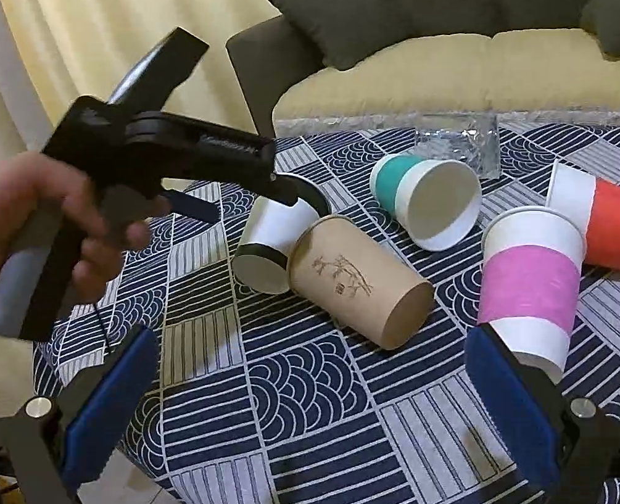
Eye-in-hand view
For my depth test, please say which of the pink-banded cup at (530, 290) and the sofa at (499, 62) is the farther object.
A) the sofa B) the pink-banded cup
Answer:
A)
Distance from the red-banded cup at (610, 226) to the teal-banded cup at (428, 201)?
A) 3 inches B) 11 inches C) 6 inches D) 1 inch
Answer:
C)
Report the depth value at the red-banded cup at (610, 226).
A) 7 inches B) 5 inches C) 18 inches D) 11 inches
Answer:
A)
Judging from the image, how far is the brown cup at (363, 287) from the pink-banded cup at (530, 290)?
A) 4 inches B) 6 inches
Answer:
A)
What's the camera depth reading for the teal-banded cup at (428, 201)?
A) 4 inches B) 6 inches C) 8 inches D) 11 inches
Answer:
D)
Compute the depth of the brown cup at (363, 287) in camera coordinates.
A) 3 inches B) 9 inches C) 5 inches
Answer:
B)
